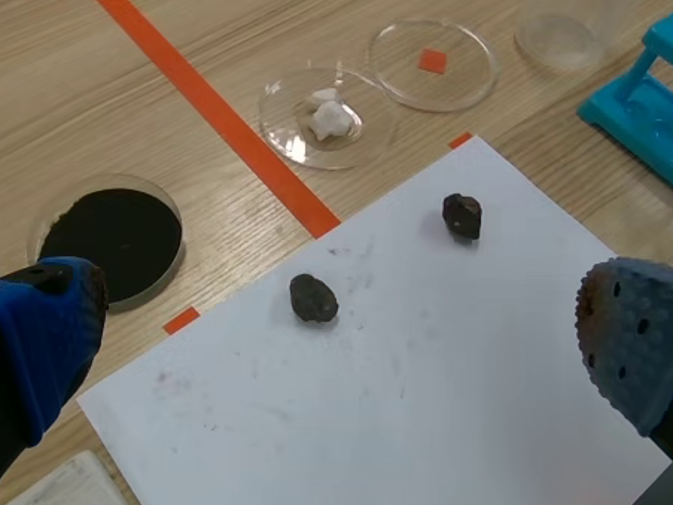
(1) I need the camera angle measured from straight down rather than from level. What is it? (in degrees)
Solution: 32
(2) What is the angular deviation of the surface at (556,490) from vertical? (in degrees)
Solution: 90
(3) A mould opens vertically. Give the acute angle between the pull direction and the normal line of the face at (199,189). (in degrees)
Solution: 0
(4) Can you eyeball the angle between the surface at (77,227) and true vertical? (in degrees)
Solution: 89
